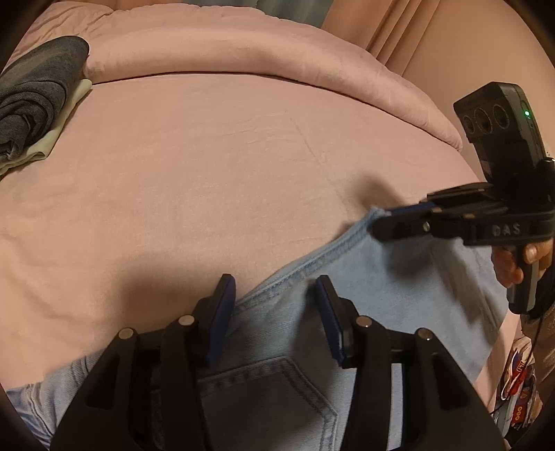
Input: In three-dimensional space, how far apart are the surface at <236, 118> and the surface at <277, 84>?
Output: It comes to 0.162 m.
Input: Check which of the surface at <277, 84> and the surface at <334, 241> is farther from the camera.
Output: the surface at <277, 84>
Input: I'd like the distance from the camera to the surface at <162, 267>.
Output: Somewhere near 0.112 m.
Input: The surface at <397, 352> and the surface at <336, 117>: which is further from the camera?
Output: The surface at <336, 117> is further.
